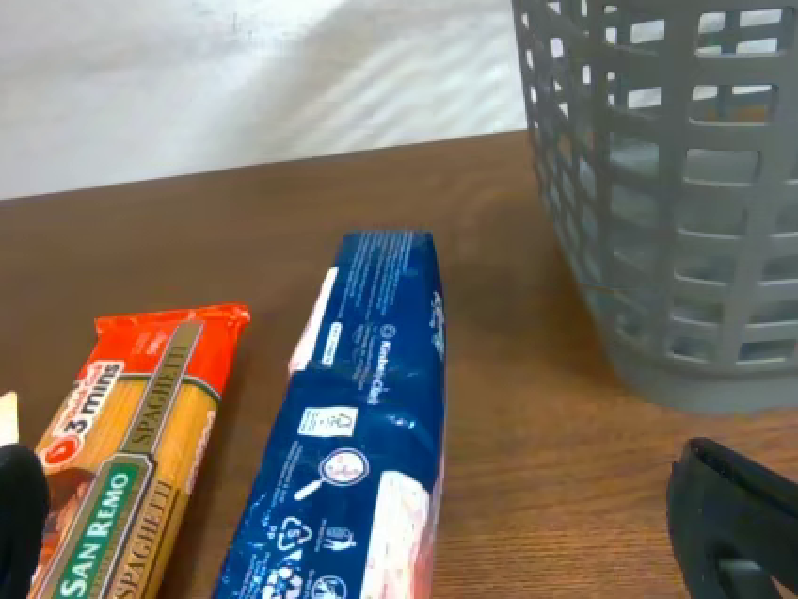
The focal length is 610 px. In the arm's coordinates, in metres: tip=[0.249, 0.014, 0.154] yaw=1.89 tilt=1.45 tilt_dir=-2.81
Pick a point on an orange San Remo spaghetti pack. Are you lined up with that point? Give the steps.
Orange San Remo spaghetti pack: at (128, 458)
Going straight down, the gripper lands: below the image
Error right in the image ≈ -0.136 m
Error up in the image ≈ 0.129 m
Image right, in the arm's axes = (cos(yaw), sin(yaw)) = (cos(1.89), sin(1.89)) = (-0.314, 0.949)
Image up, in the arm's axes = (-sin(yaw), cos(yaw)) = (-0.949, -0.314)
Move = error right × image right + error up × image up = -0.136 × (-0.314, 0.949) + 0.129 × (-0.949, -0.314) = (-0.080, -0.170) m
Target = tip + move = (0.249, 0.014) + (-0.080, -0.170) = (0.169, -0.156) m
Distance to move = √((-0.080)² + (-0.170)²) = 0.188 m
Lined up (within 0.02 m)? 0.188 ≥ 0.02, so no
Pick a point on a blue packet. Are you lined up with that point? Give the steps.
Blue packet: at (345, 430)
Going straight down, the gripper lands: below the image
Error right in the image ≈ -0.024 m
Error up in the image ≈ 0.097 m
Image right, in the arm's axes = (cos(yaw), sin(yaw)) = (cos(1.89), sin(1.89)) = (-0.314, 0.949)
Image up, in the arm's axes = (-sin(yaw), cos(yaw)) = (-0.949, -0.314)
Move = error right × image right + error up × image up = -0.024 × (-0.314, 0.949) + 0.097 × (-0.949, -0.314) = (-0.085, -0.053) m
Target = tip + move = (0.249, 0.014) + (-0.085, -0.053) = (0.164, -0.039) m
Distance to move = √((-0.085)² + (-0.053)²) = 0.100 m
Lined up (within 0.02 m)? 0.100 ≥ 0.02, so no
